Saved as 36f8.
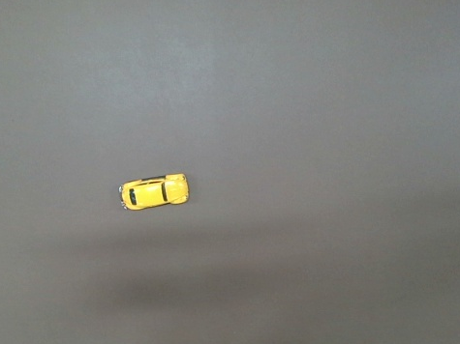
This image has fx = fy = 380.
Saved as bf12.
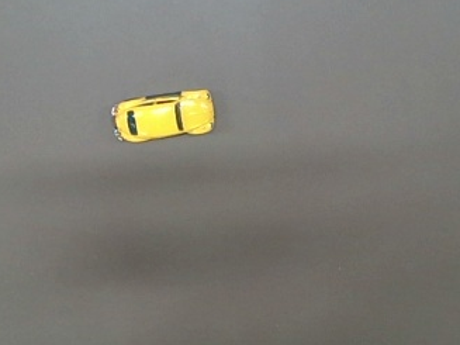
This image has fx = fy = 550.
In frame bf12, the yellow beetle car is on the left.
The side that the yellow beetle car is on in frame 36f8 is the left.
